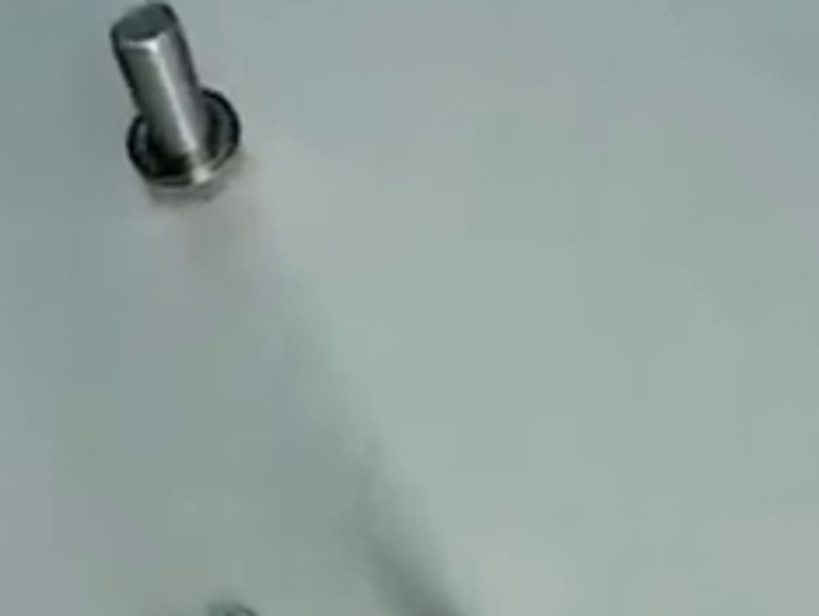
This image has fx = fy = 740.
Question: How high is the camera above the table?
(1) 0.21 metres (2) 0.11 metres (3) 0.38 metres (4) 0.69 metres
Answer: 1

